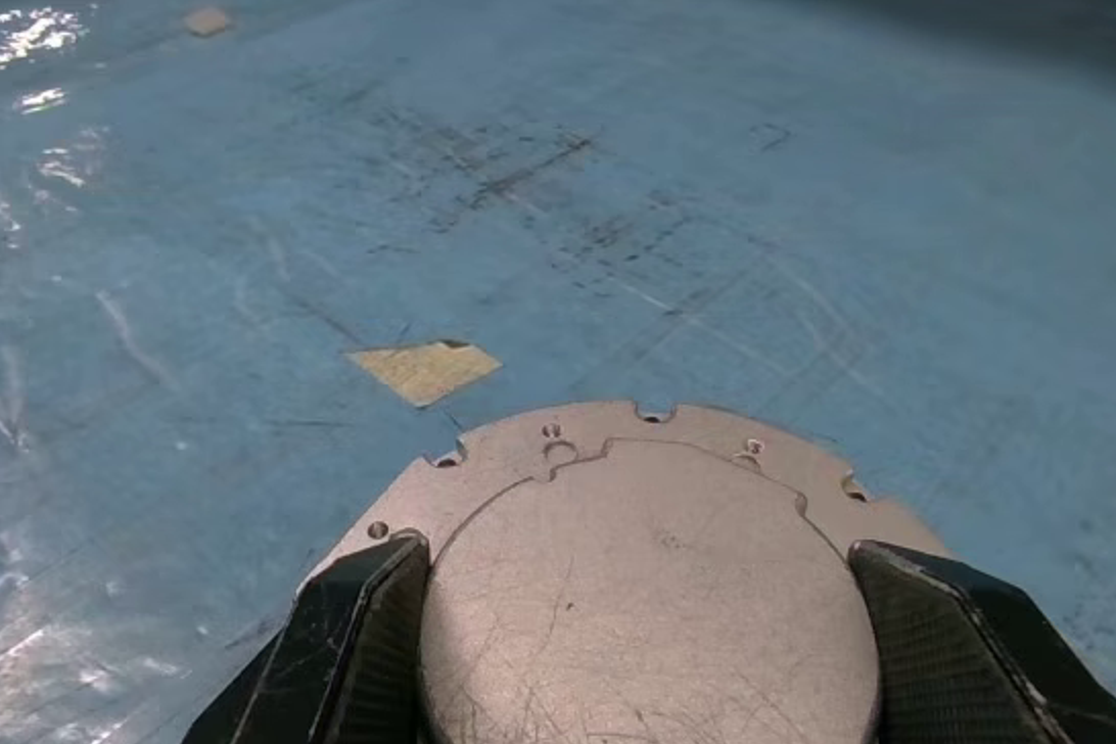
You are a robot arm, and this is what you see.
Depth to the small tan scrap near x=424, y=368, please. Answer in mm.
191 mm.
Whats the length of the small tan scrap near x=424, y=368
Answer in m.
0.028 m.
